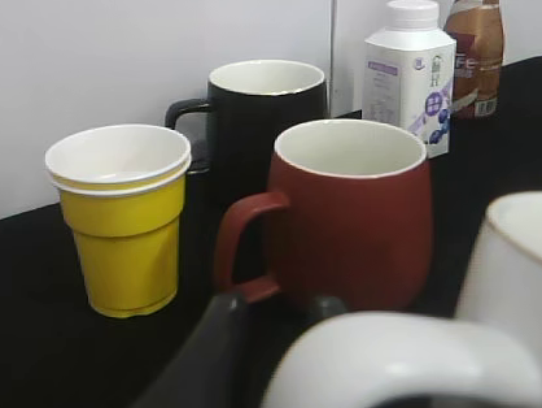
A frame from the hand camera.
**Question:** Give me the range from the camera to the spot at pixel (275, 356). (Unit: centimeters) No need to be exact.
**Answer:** Estimated at 30 centimeters.

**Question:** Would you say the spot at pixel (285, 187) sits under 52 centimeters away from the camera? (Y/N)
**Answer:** Y

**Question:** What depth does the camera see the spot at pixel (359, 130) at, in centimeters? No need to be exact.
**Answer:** About 36 centimeters from the camera.

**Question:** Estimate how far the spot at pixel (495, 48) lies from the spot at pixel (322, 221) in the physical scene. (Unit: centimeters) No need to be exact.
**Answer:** Looks like 36 centimeters.

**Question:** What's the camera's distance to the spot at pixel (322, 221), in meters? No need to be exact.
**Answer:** Its depth is about 0.30 meters.

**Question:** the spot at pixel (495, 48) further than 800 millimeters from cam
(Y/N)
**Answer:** N

